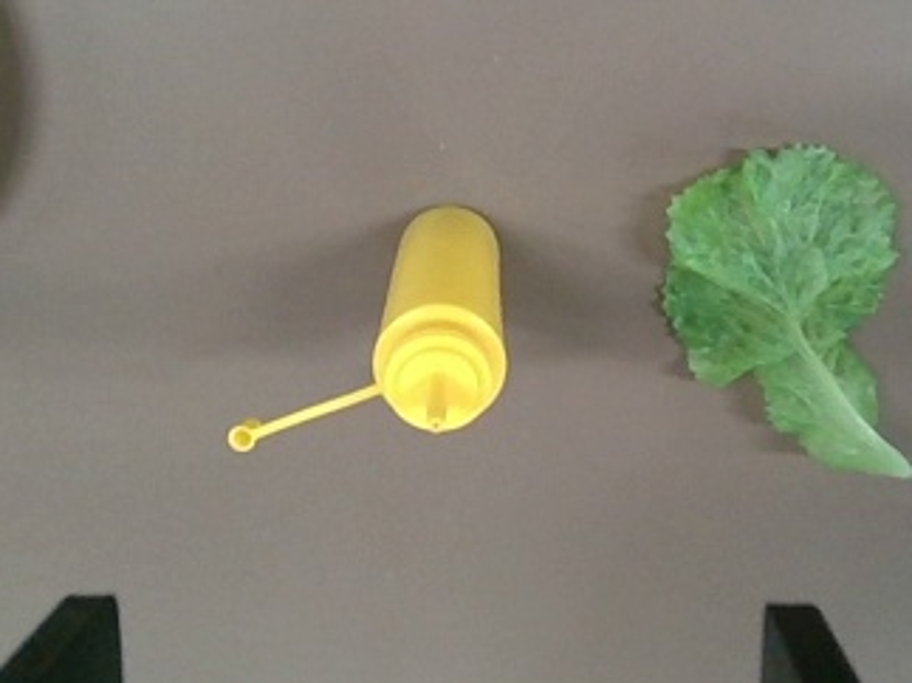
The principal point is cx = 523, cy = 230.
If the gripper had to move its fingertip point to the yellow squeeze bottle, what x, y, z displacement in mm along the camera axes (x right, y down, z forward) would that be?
(-18, -17, 209)

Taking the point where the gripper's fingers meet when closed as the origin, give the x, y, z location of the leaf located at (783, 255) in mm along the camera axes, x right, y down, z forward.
(131, -48, 340)

